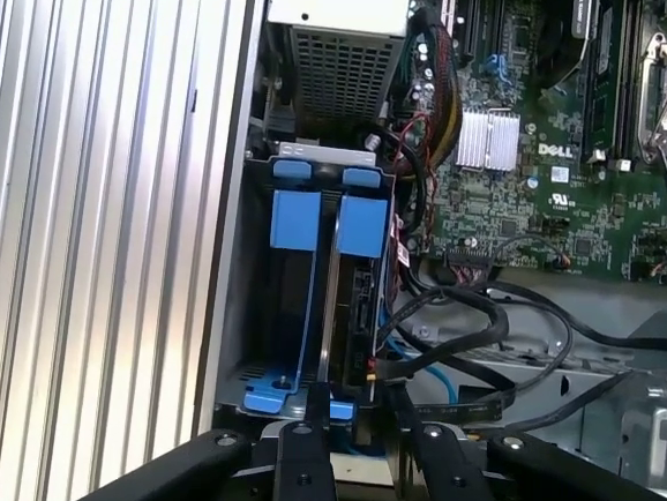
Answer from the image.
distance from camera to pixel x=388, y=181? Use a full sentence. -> The distance from the camera to pixel x=388, y=181 is 8.3 inches.
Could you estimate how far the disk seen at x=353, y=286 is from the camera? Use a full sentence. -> From the lens, the disk seen at x=353, y=286 is about 8.3 inches away.
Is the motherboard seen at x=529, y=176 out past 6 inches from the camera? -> Yes
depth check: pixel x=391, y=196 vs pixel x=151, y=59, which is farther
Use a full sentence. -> As for pixel x=391, y=196 and pixel x=151, y=59, the farther away is pixel x=151, y=59.
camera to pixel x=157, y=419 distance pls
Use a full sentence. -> Measured from the camera, pixel x=157, y=419 is 13.4 inches away.
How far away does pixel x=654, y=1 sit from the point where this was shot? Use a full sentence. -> Pixel x=654, y=1 is at a depth of 14.6 inches.
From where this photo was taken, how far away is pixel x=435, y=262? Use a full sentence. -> The distance between the camera and pixel x=435, y=262 comes out to 13.9 inches.
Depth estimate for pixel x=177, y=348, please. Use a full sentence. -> From the lens, pixel x=177, y=348 is about 13.7 inches away.
